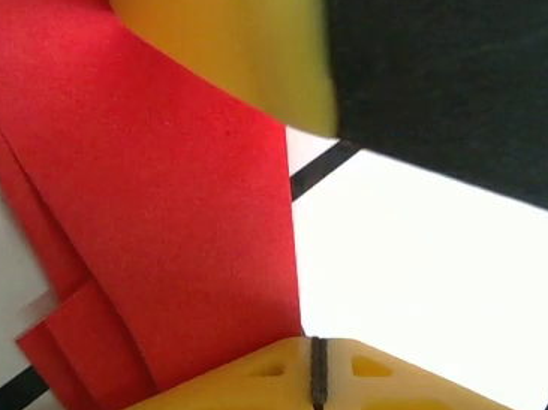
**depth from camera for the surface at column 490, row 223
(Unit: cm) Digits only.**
13.8

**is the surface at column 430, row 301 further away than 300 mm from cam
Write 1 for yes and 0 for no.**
0

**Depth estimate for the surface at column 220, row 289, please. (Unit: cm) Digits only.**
8.9

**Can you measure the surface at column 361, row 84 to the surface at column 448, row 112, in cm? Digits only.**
0.7

